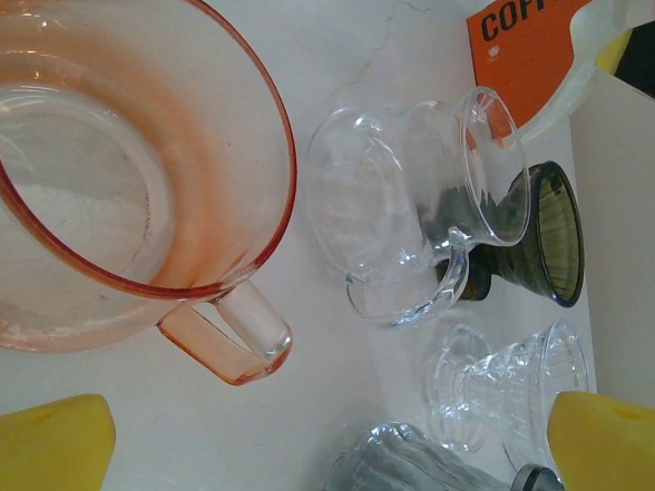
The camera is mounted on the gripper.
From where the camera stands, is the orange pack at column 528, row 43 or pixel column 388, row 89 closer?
Pixel column 388, row 89.
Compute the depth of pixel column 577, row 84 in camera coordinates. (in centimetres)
Depth: 38.0 centimetres.
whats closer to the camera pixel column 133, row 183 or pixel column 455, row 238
Going with pixel column 133, row 183.
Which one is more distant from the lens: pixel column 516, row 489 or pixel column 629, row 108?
Pixel column 629, row 108 is deeper.
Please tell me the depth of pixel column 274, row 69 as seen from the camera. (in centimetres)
Roughly 24.0 centimetres from the viewpoint.
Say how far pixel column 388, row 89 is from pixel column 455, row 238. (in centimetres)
16.1 centimetres
